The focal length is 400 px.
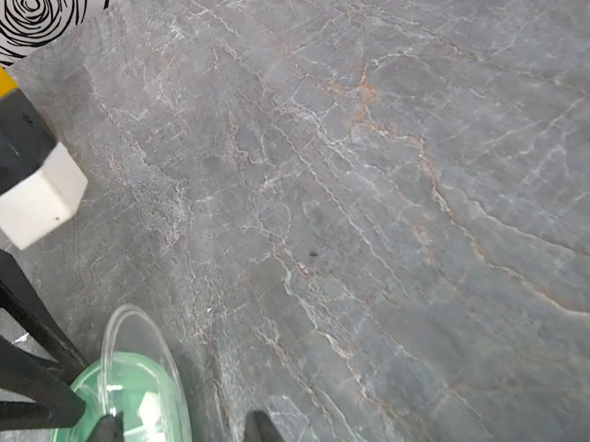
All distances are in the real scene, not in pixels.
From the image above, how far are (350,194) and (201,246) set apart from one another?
88 mm

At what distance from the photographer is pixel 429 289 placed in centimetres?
20.3

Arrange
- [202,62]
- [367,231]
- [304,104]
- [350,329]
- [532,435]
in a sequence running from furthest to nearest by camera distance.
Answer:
[202,62]
[304,104]
[367,231]
[350,329]
[532,435]

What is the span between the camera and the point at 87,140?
296 mm

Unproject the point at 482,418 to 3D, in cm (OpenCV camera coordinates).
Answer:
(6.6, 6.8, 17.7)

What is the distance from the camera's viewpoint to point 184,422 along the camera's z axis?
0.587 ft

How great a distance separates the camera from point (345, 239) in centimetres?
22.0

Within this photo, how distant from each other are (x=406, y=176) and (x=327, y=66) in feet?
0.311

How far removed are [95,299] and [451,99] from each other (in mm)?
232

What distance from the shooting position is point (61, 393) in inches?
6.44

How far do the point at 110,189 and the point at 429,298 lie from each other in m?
0.208

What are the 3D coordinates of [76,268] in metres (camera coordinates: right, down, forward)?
(-0.145, 0.030, 0.240)

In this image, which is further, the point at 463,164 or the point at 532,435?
the point at 463,164

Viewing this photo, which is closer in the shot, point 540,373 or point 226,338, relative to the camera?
point 540,373

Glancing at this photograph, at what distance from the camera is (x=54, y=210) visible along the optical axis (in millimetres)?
120

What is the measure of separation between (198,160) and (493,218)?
0.535 feet

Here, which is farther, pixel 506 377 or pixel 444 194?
pixel 444 194

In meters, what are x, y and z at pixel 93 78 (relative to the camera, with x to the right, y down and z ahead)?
(-0.186, -0.125, 0.334)

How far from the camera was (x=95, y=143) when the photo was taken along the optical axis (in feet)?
0.961

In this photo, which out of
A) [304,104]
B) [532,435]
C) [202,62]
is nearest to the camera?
[532,435]

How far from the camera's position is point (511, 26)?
26.5 centimetres

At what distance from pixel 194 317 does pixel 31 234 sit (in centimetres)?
10.8

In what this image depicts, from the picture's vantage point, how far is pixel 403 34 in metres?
0.278
